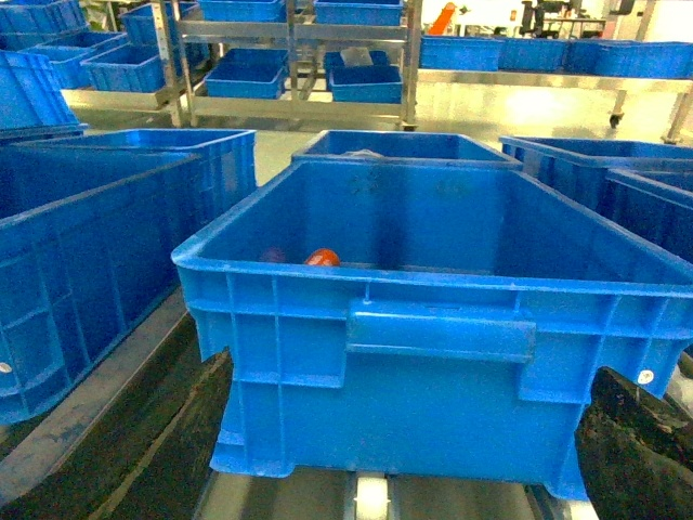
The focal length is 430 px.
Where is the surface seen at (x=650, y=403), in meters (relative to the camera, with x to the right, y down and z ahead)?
(0.057, 0.026, 0.084)

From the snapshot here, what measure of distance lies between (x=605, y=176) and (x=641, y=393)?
67.1 cm

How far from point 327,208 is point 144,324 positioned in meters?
0.299

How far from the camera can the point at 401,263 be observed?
0.671 metres

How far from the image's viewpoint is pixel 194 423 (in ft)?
0.274

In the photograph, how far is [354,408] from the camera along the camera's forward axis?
0.922ft

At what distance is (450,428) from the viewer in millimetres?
282

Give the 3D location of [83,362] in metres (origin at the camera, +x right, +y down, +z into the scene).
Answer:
(-0.249, 0.085, 0.398)

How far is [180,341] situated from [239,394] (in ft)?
0.720

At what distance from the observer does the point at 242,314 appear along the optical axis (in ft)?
0.843

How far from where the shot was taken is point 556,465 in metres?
0.291

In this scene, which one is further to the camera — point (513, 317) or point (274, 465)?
point (274, 465)

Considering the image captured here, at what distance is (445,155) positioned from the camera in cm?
105.8

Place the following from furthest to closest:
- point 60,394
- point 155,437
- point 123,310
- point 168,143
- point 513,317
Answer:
1. point 168,143
2. point 123,310
3. point 60,394
4. point 513,317
5. point 155,437

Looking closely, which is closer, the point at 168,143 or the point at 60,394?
the point at 60,394

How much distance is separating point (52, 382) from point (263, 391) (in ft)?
0.692

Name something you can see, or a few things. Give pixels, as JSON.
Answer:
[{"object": "orange cap", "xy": [323, 258]}]

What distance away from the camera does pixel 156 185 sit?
533mm
